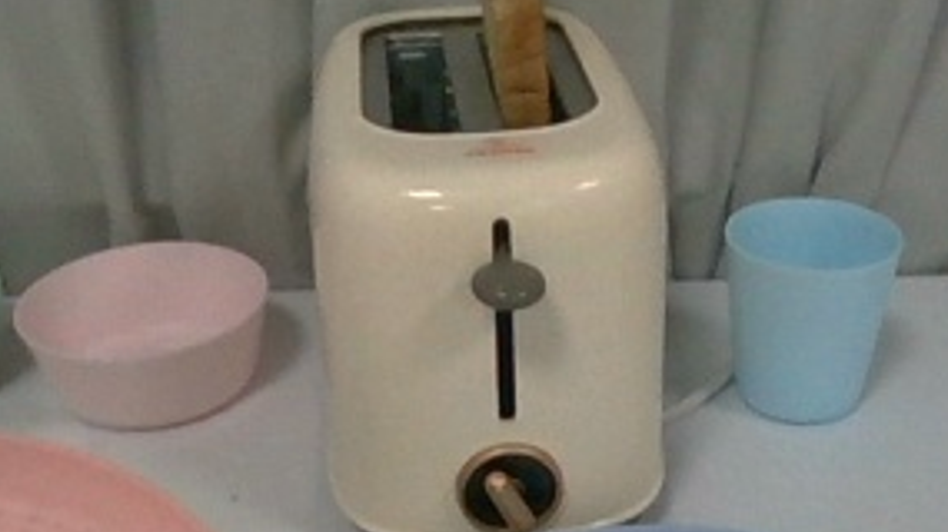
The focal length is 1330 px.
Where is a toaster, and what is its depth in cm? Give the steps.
Location: (487, 254)
Endpoints: (319, 288), (667, 266)
Span in the image = sqrt((667 - 319)**2 + (288 - 266)**2) = 349 px
Actual span ~ 12.6 cm
Distance = focal length * actual span / span in the image = 1330 * 12.6 / 349 = 48.0 cm
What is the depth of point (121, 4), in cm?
61.6
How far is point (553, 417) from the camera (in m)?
0.49
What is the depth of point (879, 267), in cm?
55.6
